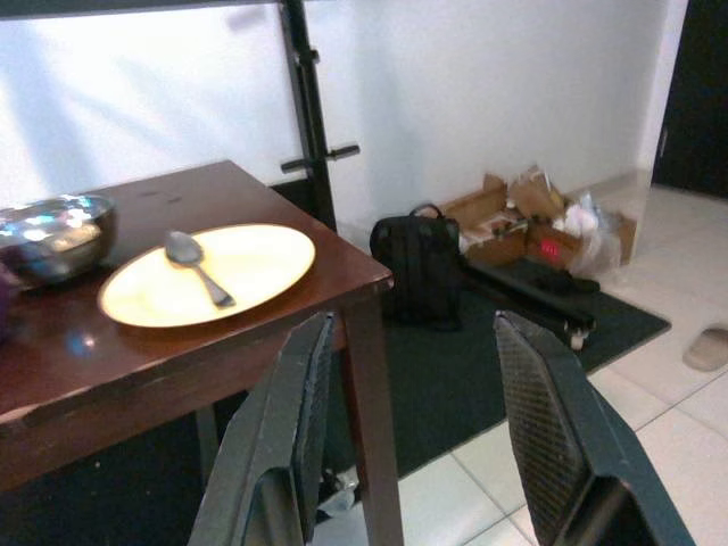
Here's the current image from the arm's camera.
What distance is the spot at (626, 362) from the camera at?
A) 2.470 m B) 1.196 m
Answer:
B
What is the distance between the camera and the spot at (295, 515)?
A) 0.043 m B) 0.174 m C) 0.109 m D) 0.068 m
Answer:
D
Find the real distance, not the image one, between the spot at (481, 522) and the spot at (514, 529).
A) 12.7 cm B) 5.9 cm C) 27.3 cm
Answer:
B
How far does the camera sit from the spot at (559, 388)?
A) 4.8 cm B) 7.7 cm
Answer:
B
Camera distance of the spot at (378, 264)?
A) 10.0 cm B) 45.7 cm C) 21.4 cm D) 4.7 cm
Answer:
B
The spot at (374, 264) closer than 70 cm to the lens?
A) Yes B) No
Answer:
A
